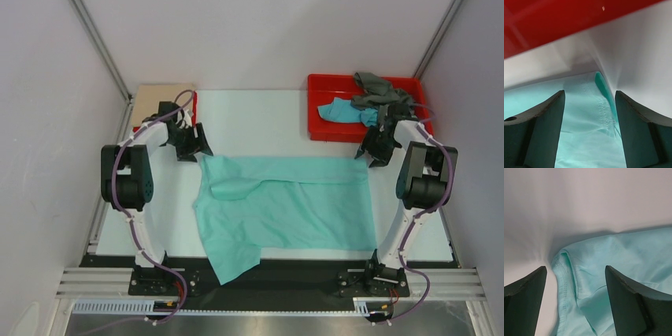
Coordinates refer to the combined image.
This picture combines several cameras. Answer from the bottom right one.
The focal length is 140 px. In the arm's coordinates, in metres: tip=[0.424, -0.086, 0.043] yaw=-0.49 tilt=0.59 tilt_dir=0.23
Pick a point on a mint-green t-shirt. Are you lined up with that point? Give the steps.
Mint-green t-shirt: pixel (621, 259)
Spot straight below the gripper: (566, 258)
Error right in the image ≈ 0.094 m
Error up in the image ≈ -0.028 m
Image right, in the arm's axes = (cos(yaw), sin(yaw)) = (cos(-0.49), sin(-0.49)) = (0.882, -0.471)
Image up, in the arm's axes = (-sin(yaw), cos(yaw)) = (0.471, 0.882)
Move = error right * image right + error up * image up = 0.094 * (0.882, -0.471) + (-0.028) * (0.471, 0.882) = (0.070, -0.069) m
New position = tip + move = (0.424, -0.086) + (0.070, -0.069) = (0.494, -0.155) m
Length of the move = sqrt(0.070^2 + (-0.069)^2) = 0.098 m
Lined up (within 0.02 m)? 0.098 >= 0.02, so no
